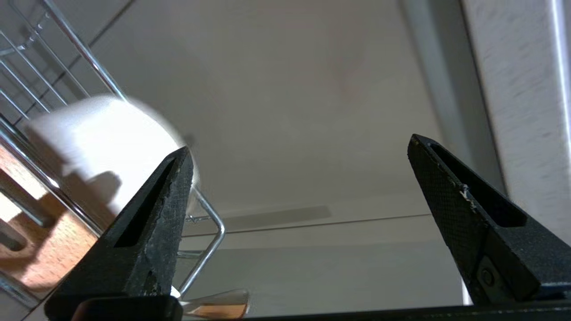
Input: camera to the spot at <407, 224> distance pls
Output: It's 0.292 m away.
